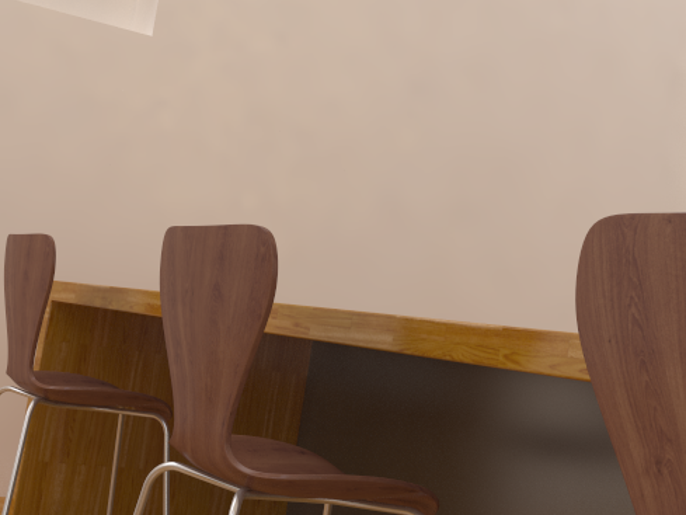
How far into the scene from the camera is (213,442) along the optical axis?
1623 millimetres

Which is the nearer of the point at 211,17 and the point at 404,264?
the point at 211,17

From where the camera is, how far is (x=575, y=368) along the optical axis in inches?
51.4

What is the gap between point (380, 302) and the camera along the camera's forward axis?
163 inches

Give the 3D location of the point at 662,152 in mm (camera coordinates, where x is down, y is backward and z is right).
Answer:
(-406, -4722, 1235)

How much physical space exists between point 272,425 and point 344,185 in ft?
3.23

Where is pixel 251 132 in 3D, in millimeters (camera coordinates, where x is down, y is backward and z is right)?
(-392, -3919, -284)

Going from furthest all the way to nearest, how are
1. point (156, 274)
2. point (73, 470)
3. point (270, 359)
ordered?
point (156, 274), point (270, 359), point (73, 470)

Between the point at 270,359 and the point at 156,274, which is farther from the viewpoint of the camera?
the point at 156,274

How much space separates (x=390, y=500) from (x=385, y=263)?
2.40 metres

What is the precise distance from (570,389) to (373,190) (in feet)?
5.86

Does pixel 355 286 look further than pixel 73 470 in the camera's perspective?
Yes

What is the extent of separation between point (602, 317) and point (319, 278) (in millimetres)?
3101

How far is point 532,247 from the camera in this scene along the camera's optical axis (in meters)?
4.44

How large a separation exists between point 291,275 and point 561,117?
1.23 m

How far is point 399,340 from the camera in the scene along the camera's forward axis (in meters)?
1.63

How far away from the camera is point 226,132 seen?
3880 millimetres

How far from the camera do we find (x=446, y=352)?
60.1 inches

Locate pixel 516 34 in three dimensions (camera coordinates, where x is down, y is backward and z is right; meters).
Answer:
(-0.80, -4.39, 0.62)

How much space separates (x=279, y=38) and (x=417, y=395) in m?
1.49

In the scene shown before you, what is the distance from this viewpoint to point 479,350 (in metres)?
1.47

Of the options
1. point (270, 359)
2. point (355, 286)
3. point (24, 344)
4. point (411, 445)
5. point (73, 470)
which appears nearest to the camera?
point (24, 344)

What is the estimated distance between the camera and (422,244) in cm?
422
